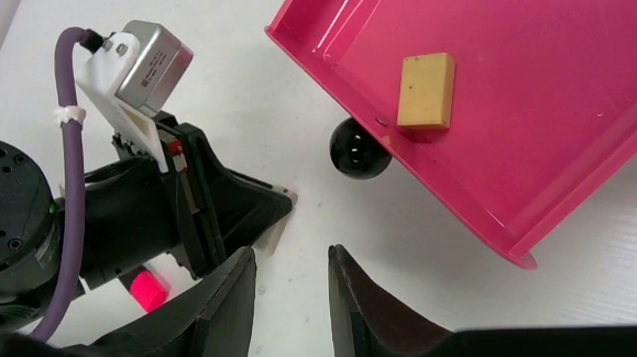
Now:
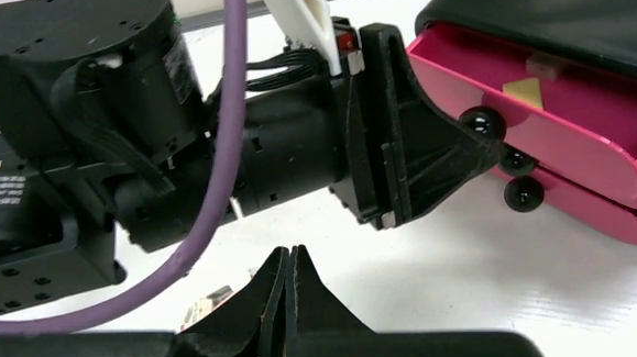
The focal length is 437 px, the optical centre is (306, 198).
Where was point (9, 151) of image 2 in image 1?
moved
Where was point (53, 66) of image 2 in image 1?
moved
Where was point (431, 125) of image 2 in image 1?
moved
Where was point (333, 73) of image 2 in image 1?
moved
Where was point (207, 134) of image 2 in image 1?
moved
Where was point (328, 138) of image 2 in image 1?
moved
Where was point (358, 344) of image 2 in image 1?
on the gripper
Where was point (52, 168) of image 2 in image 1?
moved
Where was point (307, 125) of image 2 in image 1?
moved
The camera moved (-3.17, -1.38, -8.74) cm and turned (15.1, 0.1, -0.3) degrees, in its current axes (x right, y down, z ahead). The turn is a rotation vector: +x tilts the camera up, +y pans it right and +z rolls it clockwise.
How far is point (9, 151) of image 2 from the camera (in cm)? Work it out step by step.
Match in image 1: it moved, so can't triangulate
Depth by eye ≈ 17.6 cm
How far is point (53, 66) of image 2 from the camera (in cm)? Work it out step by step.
Match in image 1: it moved, so can't triangulate
Depth by eye ≈ 12.7 cm
